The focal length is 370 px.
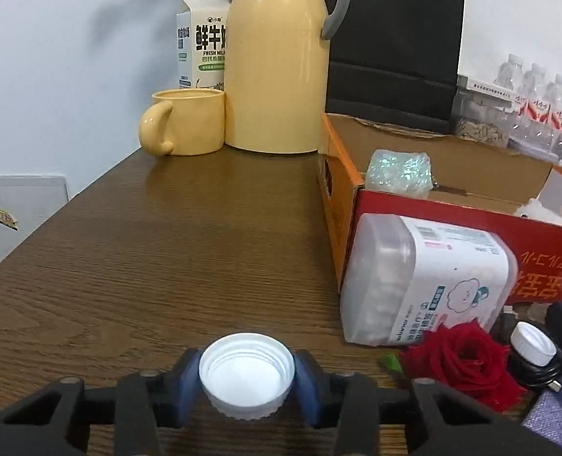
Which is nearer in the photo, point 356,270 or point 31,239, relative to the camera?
point 356,270

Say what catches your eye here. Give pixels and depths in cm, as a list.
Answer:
- wooden table (153, 258): 24.4 cm
- white screw cap (247, 377): 13.5 cm
- cotton swab container (422, 283): 15.6 cm
- yellow thermos (275, 48): 40.6 cm

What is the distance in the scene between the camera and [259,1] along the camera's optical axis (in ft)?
1.26

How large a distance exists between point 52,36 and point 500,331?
3.038 feet

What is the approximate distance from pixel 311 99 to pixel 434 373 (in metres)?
0.39

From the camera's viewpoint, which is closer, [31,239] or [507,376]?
[507,376]

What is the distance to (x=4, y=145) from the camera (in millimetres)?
756

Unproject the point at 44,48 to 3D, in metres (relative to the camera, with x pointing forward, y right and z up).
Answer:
(0.642, -0.527, 0.438)

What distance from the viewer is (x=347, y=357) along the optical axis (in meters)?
0.18

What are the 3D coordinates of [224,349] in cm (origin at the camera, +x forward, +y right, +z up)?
(14.3, -2.3, -5.0)

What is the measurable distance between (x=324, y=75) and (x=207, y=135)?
0.17 m

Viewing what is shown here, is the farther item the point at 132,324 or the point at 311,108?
the point at 311,108

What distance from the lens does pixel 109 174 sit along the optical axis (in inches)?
15.13

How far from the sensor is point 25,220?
0.85 m

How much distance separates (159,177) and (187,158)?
7.2 cm

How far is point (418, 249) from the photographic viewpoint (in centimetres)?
15.4

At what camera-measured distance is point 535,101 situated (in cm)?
57.1

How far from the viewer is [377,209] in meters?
0.19
